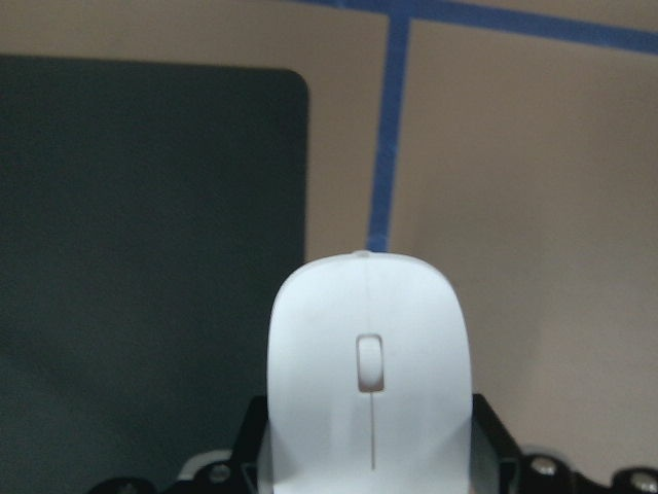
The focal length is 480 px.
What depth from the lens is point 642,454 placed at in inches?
8.87

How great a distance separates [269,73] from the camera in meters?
0.203

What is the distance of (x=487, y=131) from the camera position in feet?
0.686

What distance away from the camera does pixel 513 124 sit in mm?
209

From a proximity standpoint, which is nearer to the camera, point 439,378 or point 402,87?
point 439,378

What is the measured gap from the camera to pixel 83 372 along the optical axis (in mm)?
211

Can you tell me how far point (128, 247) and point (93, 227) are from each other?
0.056 feet

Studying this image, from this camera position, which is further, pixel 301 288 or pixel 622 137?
pixel 622 137

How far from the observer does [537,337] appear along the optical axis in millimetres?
218

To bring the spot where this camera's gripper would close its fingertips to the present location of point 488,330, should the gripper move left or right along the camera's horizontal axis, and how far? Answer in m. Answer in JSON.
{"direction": "right", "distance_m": 0.060}

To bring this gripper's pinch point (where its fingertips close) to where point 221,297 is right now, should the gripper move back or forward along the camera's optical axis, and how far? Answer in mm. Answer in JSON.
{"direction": "forward", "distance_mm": 49}

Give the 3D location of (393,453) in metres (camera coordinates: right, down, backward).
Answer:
(0.018, 0.060, -0.140)

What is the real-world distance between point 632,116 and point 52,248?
26.1 cm

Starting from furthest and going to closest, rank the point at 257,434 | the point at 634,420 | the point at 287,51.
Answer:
the point at 634,420 > the point at 287,51 > the point at 257,434

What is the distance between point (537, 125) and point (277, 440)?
6.63 inches

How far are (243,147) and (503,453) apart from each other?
0.151 metres

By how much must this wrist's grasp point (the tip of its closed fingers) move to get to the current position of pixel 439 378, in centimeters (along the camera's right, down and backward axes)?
(2.0, -2.0, 2.1)

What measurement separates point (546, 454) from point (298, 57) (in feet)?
0.562

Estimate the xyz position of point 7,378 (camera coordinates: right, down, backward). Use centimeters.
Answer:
(-14.4, 5.8, -21.1)

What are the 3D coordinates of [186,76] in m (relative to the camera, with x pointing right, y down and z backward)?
(-0.061, -0.072, -0.202)

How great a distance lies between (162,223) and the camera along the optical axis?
207mm

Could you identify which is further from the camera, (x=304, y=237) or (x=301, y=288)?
(x=304, y=237)

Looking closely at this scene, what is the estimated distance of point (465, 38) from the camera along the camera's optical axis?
0.676 feet

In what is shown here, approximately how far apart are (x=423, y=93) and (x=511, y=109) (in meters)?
0.040

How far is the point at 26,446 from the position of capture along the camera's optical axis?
0.703ft

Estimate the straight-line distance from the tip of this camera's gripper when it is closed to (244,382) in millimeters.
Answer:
72

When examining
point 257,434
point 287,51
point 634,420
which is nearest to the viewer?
point 257,434
